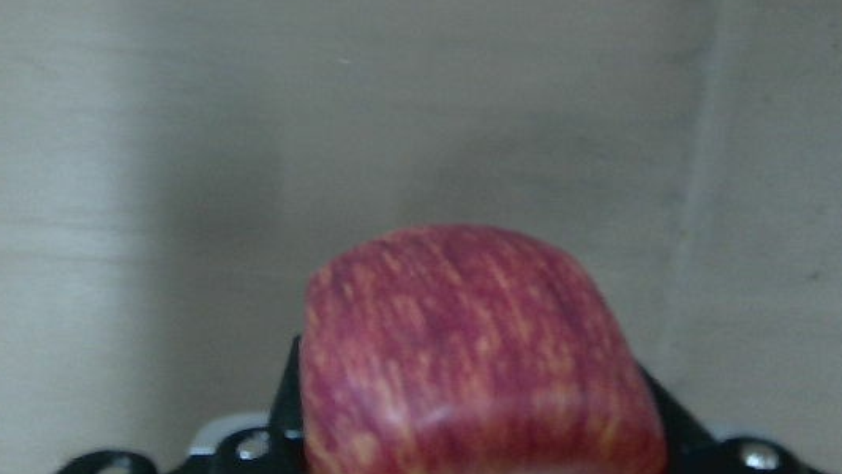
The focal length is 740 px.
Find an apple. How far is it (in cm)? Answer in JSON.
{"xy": [474, 387], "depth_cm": 10.5}
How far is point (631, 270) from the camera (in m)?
0.250
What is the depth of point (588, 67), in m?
0.239
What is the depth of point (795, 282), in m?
0.250
